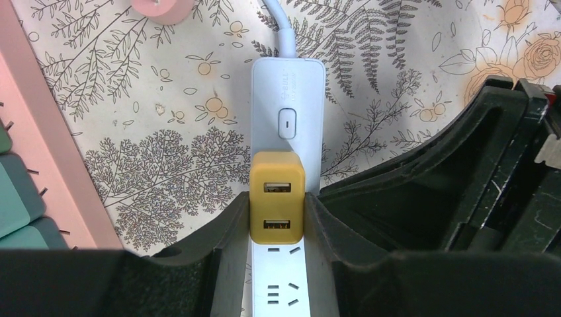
1. depth from camera for the point at column 214, row 230
A. 298 millimetres
B. 534 millimetres
C. 93 millimetres
D. 166 millimetres
C
2. How far off is the point at column 350, row 21 from whoever took this picture?
A. 46 millimetres
B. 117 millimetres
C. 185 millimetres
D. 74 millimetres
C
3. please estimate depth for the point at column 528, row 205
A. 177 millimetres
B. 91 millimetres
B
4. Estimate the distance from the camera to the point at column 147, row 65.
A. 185 millimetres
B. 127 millimetres
C. 60 millimetres
D. 87 millimetres
A
